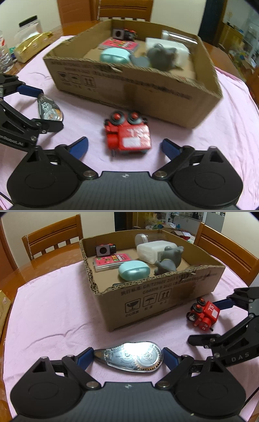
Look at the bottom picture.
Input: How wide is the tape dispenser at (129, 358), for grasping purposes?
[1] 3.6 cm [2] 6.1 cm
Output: [1] 3.6 cm
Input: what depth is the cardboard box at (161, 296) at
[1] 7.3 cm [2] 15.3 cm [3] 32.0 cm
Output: [2] 15.3 cm
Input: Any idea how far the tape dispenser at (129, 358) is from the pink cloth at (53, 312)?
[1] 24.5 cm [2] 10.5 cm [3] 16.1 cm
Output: [3] 16.1 cm
